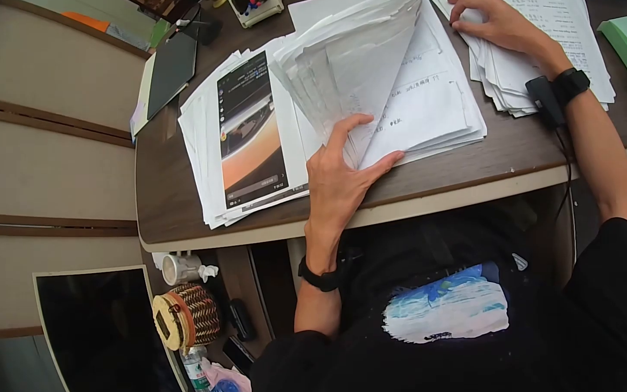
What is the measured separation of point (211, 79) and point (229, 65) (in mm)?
56

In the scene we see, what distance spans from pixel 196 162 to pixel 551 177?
632 millimetres

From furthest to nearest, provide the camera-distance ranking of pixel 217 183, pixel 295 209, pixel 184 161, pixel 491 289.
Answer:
pixel 184 161 → pixel 217 183 → pixel 295 209 → pixel 491 289

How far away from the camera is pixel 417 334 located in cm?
25.5

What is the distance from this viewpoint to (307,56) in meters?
0.250

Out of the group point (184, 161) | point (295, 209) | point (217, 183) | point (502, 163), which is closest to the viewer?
point (502, 163)

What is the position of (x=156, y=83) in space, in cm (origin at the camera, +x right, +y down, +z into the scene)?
(-51.8, -36.0, 69.6)

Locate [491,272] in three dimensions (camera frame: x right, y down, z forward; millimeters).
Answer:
(227, 100, 278)

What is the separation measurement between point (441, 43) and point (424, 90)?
3.49 inches

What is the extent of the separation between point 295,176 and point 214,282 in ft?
1.417

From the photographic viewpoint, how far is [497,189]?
0.944 ft

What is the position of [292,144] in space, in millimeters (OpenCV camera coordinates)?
(-35, -81, 417)

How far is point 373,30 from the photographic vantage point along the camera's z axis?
0.856ft

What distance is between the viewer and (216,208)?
1.561 ft

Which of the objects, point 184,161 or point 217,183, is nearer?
point 217,183

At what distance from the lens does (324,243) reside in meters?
0.348

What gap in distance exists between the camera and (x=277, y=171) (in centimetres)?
42.9

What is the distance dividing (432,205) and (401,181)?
0.053 m

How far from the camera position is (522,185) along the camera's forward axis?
0.901 ft

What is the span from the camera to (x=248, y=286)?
1.991ft

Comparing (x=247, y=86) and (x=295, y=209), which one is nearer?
(x=295, y=209)

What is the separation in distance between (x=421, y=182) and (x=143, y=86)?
96.0 cm

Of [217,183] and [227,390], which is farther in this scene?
[227,390]
